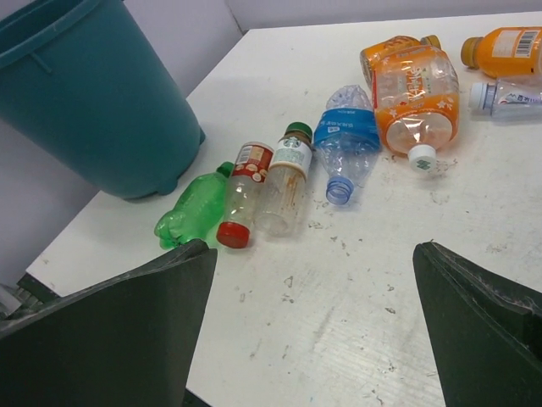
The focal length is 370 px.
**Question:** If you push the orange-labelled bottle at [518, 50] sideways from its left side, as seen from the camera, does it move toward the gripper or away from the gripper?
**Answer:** away from the gripper

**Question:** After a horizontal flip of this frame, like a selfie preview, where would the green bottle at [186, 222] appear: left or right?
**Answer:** right

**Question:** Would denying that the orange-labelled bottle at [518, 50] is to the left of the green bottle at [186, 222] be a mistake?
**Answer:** no

